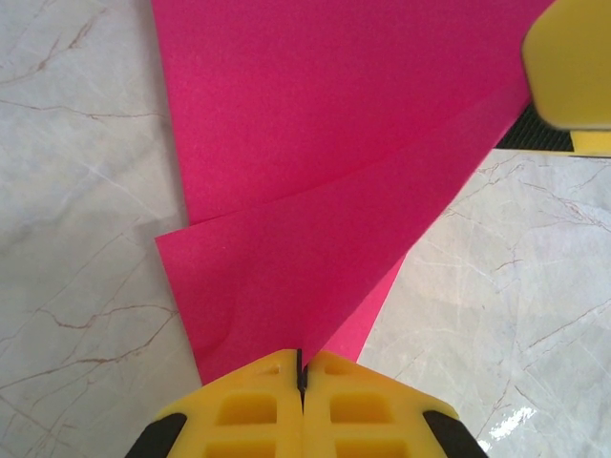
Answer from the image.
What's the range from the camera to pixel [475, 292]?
It's 146 mm away.

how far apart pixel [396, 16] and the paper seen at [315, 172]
It's about 69 mm.

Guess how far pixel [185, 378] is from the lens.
I'd say 93 mm.

